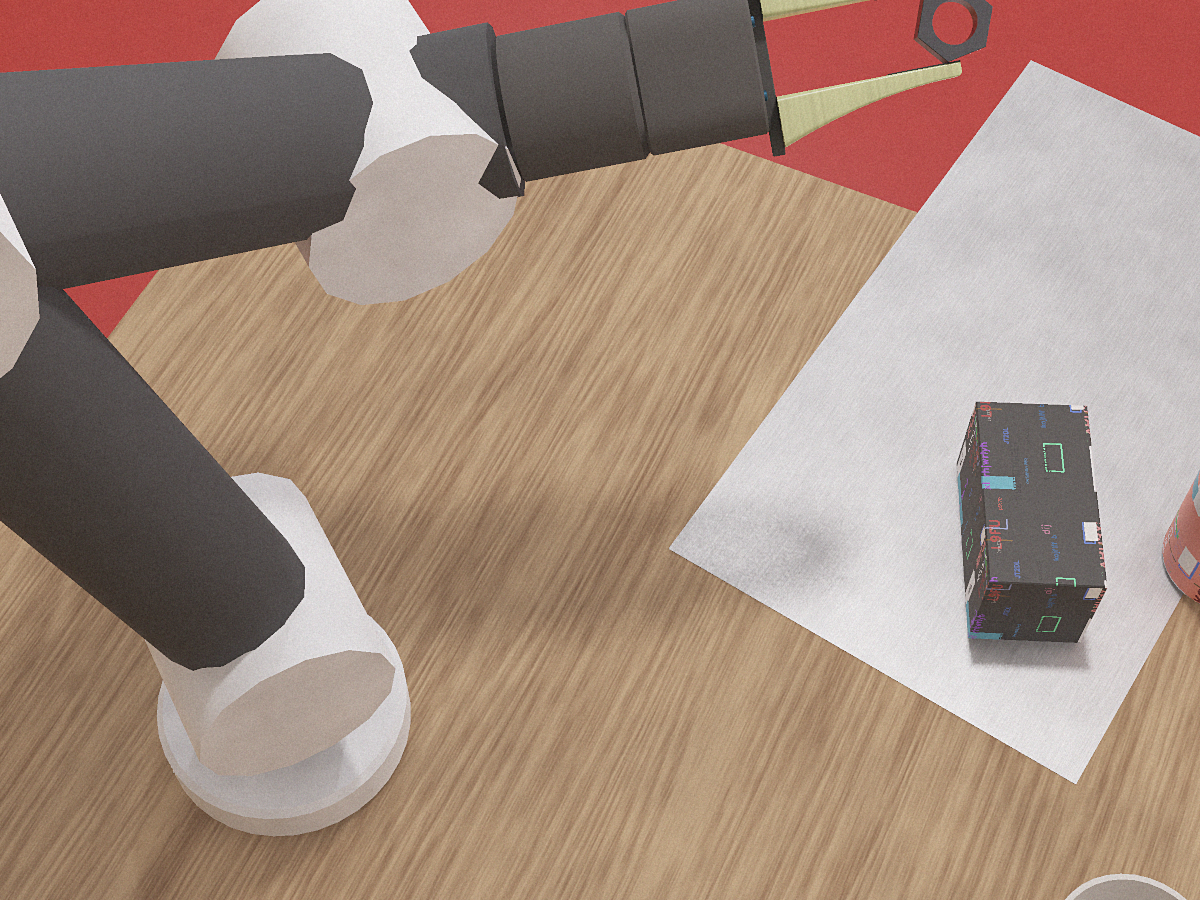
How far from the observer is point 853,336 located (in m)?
1.226

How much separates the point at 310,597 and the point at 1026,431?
446mm

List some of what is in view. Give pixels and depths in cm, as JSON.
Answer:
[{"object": "box", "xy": [1030, 523], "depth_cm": 106.6}]

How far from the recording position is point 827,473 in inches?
46.03

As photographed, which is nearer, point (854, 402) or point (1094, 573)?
point (1094, 573)

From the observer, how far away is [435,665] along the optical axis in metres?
1.099

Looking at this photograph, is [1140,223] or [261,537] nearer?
[261,537]

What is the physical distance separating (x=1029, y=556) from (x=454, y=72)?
0.447 m

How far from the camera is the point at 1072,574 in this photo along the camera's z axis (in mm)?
1048

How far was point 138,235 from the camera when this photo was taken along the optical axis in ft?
2.297

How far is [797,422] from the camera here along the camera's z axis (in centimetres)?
119.0

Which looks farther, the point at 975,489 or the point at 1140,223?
the point at 1140,223

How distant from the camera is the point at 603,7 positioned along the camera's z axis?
2.680 metres

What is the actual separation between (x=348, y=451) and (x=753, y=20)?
456 millimetres

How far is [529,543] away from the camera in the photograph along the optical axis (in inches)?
45.00

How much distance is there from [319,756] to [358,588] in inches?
5.12

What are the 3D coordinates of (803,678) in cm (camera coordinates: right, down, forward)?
(12.2, 13.7, 109.4)

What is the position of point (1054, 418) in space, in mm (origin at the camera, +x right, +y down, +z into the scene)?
(274, -19, 1105)
